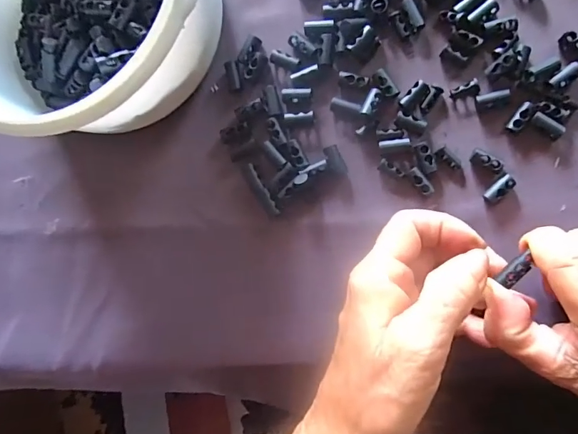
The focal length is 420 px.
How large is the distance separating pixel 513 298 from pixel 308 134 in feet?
0.474

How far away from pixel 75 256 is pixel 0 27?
0.150 meters

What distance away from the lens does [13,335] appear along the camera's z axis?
11.82 inches

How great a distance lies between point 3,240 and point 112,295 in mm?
85

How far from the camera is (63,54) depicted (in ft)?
0.811

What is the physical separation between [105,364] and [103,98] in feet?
0.575

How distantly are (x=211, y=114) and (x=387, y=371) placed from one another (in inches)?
7.05

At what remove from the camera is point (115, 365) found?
0.287 meters

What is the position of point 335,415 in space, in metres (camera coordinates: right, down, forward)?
(0.021, 0.087, 0.188)

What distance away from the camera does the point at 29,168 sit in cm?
29.1

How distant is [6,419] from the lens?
751 millimetres

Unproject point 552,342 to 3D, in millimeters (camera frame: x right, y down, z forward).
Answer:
(125, 59, 191)

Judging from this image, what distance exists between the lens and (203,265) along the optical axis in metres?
0.272

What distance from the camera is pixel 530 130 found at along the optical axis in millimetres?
223

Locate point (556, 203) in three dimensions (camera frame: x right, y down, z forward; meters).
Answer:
(0.152, -0.008, 0.224)

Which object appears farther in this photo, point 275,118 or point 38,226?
point 38,226

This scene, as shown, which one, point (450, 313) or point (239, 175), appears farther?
point (239, 175)

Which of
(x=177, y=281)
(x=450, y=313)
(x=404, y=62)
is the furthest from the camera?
(x=177, y=281)

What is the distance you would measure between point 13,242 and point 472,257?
0.955ft

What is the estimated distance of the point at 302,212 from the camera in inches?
10.00

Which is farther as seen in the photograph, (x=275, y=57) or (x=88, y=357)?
(x=88, y=357)

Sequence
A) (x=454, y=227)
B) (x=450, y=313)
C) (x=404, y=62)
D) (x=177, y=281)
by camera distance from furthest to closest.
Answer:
(x=177, y=281), (x=404, y=62), (x=454, y=227), (x=450, y=313)

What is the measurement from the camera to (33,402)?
794 mm
